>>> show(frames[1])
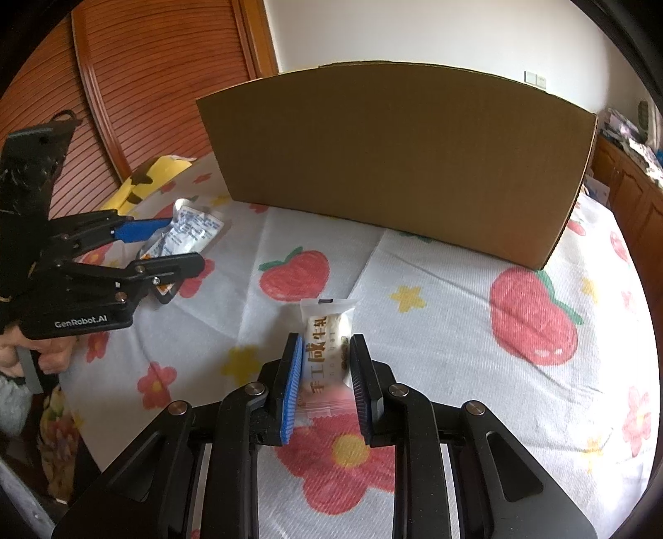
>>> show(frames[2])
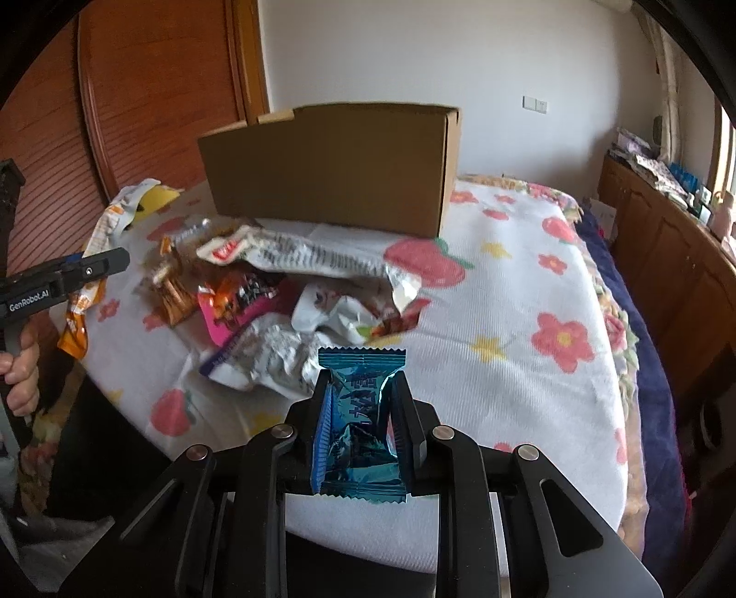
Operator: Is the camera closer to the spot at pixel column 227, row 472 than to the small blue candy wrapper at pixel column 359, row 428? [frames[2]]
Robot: yes
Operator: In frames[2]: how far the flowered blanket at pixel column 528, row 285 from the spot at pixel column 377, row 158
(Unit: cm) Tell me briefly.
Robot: Just about 17.4 cm.
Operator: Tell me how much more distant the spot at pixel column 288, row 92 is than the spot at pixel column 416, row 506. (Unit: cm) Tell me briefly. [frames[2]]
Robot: Roughly 157.9 cm farther from the camera.
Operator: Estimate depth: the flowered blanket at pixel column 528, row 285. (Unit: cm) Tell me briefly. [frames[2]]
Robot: Close to 21.4 cm.
